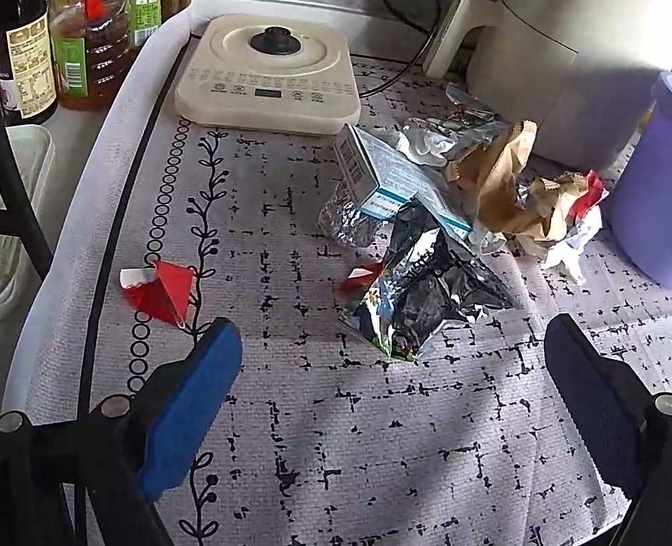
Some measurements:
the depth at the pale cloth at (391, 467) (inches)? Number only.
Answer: 8.2
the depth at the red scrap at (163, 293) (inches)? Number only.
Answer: 9.1
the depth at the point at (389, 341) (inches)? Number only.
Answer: 8.7
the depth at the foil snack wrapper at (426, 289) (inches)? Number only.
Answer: 8.1
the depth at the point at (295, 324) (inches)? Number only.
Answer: 9.8
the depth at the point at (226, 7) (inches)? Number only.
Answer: 17.2
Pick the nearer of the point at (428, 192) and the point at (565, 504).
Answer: point at (565, 504)
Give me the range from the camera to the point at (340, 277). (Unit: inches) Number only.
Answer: 10.9
